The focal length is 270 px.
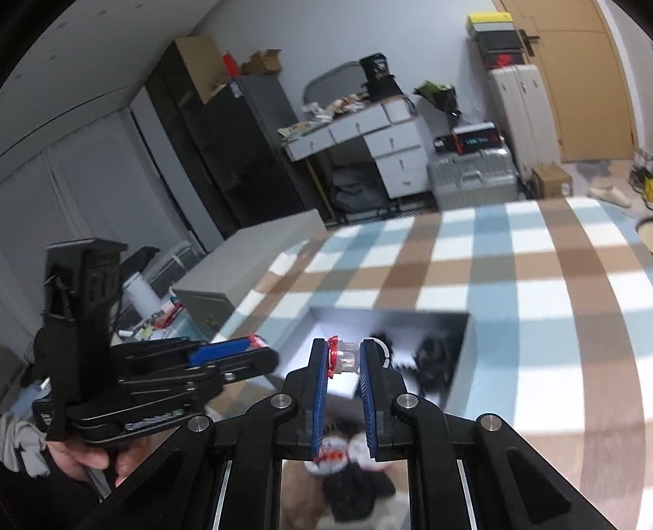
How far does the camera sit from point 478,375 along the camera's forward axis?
206 mm

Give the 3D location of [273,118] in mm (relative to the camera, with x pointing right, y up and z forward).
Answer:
(-439, 1166, 1929)

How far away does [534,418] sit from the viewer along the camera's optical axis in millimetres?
142

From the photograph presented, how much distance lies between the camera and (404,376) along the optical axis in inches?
9.33

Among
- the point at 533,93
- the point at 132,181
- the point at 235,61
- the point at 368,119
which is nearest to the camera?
the point at 533,93

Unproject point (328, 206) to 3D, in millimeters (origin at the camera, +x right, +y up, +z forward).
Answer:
(14, 478, 2196)

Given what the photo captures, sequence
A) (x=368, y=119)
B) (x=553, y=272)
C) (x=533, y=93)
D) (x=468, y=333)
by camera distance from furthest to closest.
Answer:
(x=368, y=119)
(x=533, y=93)
(x=553, y=272)
(x=468, y=333)

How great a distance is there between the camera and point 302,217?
73.5cm

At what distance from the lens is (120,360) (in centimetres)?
15.0

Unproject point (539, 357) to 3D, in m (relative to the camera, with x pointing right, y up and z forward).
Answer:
(0.192, -0.083, 0.182)

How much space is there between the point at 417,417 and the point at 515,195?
1470 millimetres

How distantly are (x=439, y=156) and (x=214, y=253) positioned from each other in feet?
3.980

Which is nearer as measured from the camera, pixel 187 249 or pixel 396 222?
pixel 396 222

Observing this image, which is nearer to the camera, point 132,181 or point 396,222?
point 396,222

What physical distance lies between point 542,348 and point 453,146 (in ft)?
4.517

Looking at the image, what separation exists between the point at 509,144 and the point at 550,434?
1.667m

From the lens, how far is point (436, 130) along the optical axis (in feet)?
5.534

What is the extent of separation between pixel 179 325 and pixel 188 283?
25.3cm

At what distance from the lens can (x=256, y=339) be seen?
0.191 m

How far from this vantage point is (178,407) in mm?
106

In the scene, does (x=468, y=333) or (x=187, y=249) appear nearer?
(x=468, y=333)

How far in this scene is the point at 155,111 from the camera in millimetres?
2257

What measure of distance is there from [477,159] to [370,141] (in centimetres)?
70.0
